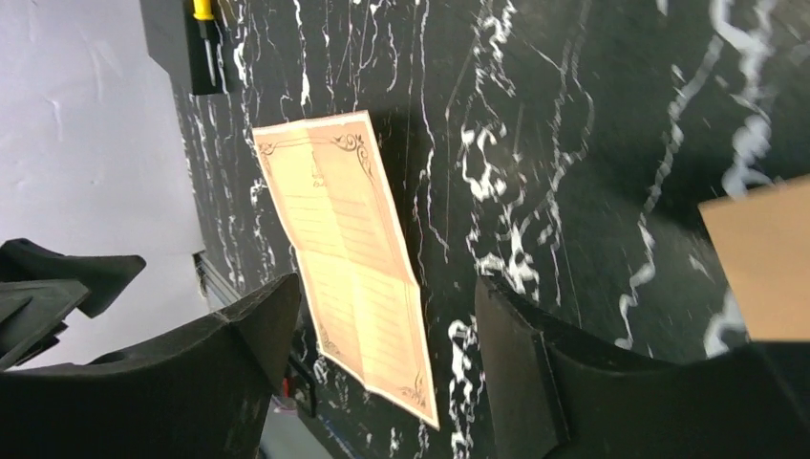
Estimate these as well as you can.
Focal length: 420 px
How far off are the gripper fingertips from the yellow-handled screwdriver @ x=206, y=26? It's 16.6 in.
